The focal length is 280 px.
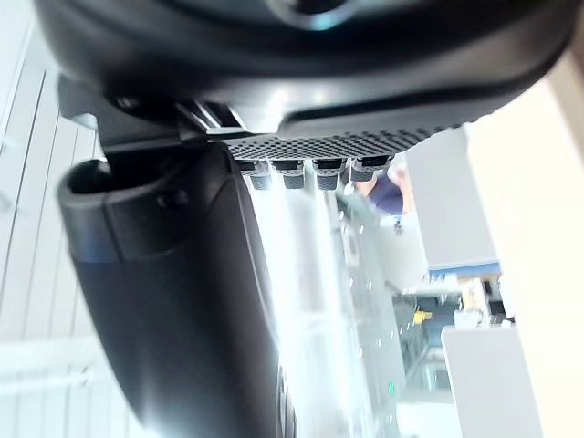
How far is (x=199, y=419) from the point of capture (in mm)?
62

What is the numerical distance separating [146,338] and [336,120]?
61 millimetres

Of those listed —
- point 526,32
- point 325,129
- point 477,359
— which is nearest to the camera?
point 526,32

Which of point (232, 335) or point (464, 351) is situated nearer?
point (232, 335)

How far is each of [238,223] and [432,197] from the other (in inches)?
46.68

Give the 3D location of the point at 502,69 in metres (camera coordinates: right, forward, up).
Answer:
(0.038, 0.051, 0.028)

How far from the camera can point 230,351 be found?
0.204ft

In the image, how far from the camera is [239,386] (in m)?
0.064

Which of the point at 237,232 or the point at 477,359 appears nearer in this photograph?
the point at 237,232

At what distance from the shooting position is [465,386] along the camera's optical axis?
3.073ft

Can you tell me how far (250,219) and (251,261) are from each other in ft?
0.034

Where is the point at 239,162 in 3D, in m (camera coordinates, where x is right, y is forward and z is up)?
(-0.023, 0.107, 0.023)

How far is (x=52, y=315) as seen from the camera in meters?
1.307

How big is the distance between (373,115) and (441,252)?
112.6 centimetres

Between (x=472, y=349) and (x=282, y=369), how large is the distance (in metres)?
1.129

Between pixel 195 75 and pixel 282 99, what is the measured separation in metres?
0.016

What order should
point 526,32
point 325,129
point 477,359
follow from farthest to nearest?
point 477,359, point 325,129, point 526,32

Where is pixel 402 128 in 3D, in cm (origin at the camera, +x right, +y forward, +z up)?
(2.6, 6.9, 2.3)

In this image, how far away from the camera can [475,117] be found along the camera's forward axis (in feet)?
0.209

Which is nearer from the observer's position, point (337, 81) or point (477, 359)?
point (337, 81)

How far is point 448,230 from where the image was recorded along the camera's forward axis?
3.465 feet

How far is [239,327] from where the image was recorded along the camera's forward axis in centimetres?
6.3

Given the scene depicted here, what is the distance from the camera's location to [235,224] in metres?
0.064
